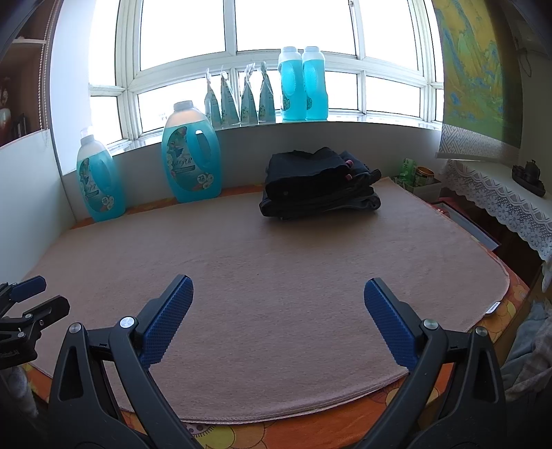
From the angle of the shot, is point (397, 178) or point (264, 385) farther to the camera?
point (397, 178)

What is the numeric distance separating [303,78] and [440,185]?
0.65m

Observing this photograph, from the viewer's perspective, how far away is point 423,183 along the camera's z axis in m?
0.62

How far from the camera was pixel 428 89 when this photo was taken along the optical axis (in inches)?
48.76

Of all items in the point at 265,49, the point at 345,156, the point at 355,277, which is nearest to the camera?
the point at 355,277

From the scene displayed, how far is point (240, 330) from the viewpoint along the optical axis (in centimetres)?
22.2

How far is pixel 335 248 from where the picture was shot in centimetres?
35.0

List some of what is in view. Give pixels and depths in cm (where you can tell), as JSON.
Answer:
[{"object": "mat", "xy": [276, 263], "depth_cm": 32.8}, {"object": "lace-covered shelf", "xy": [500, 197]}]

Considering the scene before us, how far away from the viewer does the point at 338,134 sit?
0.62 meters

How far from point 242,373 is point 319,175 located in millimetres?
343

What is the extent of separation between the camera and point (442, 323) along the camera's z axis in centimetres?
18.3

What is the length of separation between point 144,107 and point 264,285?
146.6 centimetres

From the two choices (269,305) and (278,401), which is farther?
(269,305)

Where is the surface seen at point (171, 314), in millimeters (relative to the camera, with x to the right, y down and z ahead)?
(-43, 39, 72)

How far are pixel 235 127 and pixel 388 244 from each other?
50.1 cm

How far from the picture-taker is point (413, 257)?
304mm

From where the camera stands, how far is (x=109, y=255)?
13.98 inches

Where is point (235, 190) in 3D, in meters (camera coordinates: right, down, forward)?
(-0.126, -0.087, 0.629)
